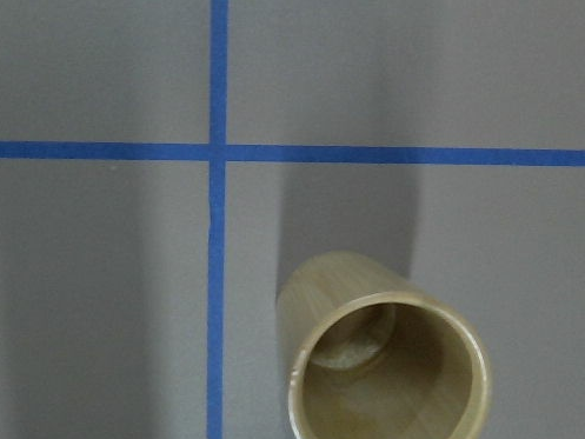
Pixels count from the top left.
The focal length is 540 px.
How far is pixel [483, 274] beyond the bamboo cup at [386, 391] as seen from the camera in millimetres? Leave out the unit.
57
Tell me the distance from the camera to pixel [60, 144]. (in millimetres) Leave out the unit.
323
Distance of pixel [127, 318] from the lens in millimetres? Leave out the unit.
336
What's the z-distance of pixel [437, 286] from the camera in millimetres? Leave out the unit.
347
How far do you reckon the bamboo cup at [386, 391] is from pixel [313, 34] in millimetres? Leave out the unit.
208
Is pixel [539, 297] less than 200 millimeters out from the lens? Reply YES or NO.
NO.
How far into the scene is pixel [313, 34], counting from the camera in millimetres? Leave out the unit.
326
